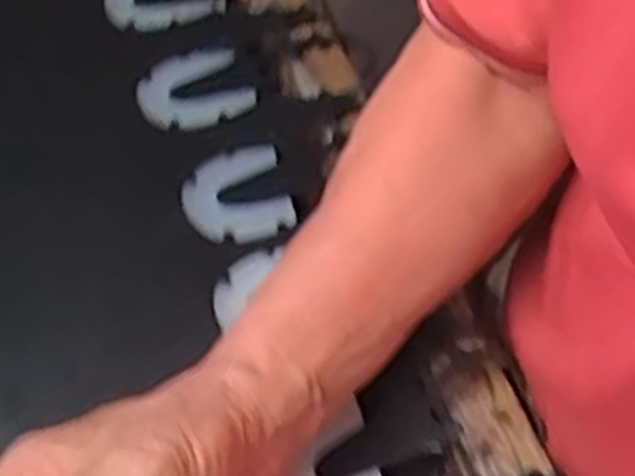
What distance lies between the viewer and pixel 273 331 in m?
0.37

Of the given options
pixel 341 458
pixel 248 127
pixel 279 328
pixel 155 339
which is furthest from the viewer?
pixel 248 127

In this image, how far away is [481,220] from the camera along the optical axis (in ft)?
1.39

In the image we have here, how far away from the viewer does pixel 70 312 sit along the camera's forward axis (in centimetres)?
47.4

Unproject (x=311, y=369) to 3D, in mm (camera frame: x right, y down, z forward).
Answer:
(-2, 50, 375)

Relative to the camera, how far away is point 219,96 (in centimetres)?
55.7

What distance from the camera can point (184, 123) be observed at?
541mm

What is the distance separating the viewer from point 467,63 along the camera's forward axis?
1.442 ft

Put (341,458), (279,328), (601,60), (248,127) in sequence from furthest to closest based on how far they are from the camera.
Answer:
(248,127) → (341,458) → (279,328) → (601,60)

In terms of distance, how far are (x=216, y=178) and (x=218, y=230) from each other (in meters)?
0.03

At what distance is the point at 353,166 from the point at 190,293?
10.5cm

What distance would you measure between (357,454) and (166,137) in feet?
0.69

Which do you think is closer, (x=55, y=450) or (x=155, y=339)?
(x=55, y=450)

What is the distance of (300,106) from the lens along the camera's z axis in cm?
55.1

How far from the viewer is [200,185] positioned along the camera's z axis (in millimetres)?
511

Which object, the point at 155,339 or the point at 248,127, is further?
the point at 248,127

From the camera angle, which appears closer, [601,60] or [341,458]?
[601,60]

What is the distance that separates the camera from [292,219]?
19.72 inches

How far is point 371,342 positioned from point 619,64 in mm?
147

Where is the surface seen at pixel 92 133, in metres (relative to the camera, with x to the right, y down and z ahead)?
(-0.124, -0.058, 0.539)

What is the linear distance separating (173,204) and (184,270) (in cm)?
4.2

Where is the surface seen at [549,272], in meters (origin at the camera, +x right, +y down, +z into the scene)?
(0.103, 0.015, 0.454)

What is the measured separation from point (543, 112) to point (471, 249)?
70 millimetres
